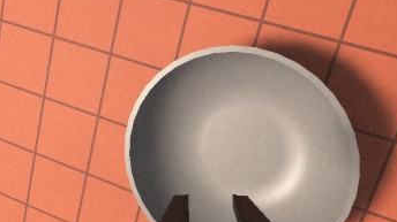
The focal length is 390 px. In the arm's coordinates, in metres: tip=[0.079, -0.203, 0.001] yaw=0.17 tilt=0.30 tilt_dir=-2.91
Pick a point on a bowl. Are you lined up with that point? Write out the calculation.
Bowl: pixel (242, 149)
Where the gripper would land: (248, 131)
Gap right in the image ~ -0.003 m
Gap up in the image ~ -0.011 m
Image right, in the arm's axes = (cos(yaw), sin(yaw)) = (cos(0.17), sin(0.17)) = (0.986, 0.169)
Image up, in the arm's axes = (-sin(yaw), cos(yaw)) = (-0.169, 0.986)
Move = gap right * image right + gap up * image up = -0.003 * (0.986, 0.169) + (-0.011) * (-0.169, 0.986) = (-0.001, -0.011) m
New position = tip + move = (0.079, -0.203) + (-0.001, -0.011) = (0.078, -0.214) m
Length of the move = sqrt((-0.001)**2 + (-0.011)**2) = 0.011 m
Lined up (within 0.02 m)? 0.011 < 0.02, so yes
